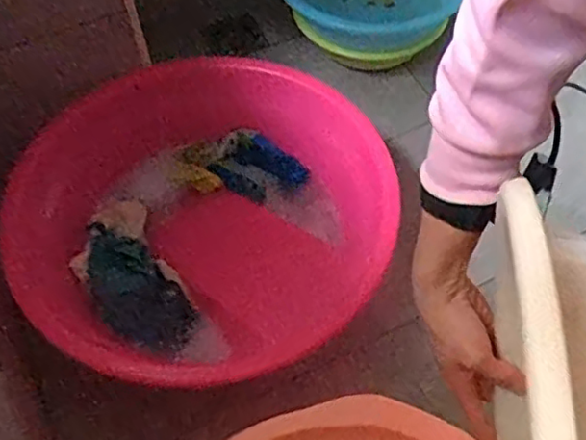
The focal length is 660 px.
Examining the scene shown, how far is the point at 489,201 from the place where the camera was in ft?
1.491

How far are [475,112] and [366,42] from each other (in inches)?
27.99

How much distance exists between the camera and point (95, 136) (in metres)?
0.945

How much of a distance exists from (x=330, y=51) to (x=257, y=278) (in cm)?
43.8

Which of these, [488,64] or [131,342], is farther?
[131,342]

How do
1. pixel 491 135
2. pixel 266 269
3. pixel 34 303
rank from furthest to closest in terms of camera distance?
pixel 266 269 → pixel 34 303 → pixel 491 135

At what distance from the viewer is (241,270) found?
91.6cm

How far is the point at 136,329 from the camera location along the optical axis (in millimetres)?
868

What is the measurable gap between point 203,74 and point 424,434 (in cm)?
56.9

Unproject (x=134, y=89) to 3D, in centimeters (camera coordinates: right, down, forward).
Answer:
(-22.2, -18.3, 93.6)

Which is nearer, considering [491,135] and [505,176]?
[491,135]

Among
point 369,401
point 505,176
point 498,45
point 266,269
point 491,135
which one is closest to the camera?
point 498,45

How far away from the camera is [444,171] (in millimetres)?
464

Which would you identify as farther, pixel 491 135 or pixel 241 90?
pixel 241 90

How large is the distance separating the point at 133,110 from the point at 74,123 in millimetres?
80

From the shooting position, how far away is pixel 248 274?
0.916 meters

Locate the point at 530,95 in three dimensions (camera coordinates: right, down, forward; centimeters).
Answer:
(14.4, -7.5, 39.2)

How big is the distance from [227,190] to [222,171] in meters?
0.036

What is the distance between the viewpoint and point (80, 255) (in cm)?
88.8

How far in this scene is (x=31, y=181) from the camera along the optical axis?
932 mm

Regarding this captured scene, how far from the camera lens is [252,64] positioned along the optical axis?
94.2 cm

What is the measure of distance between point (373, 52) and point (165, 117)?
36.8 centimetres

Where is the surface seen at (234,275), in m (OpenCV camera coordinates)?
(-0.079, 0.076, 0.910)
